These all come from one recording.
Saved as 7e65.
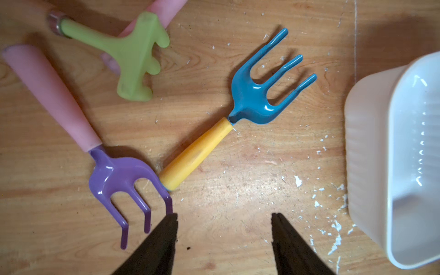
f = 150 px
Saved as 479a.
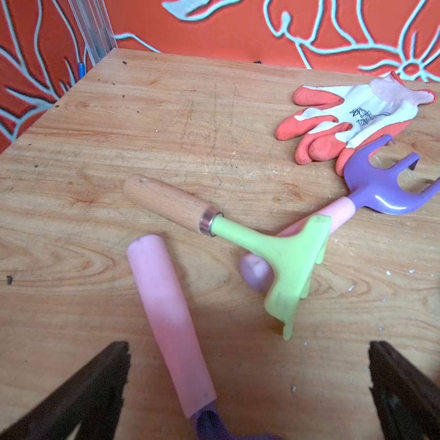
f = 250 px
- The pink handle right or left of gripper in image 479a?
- Left.
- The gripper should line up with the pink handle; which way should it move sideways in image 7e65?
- Left.
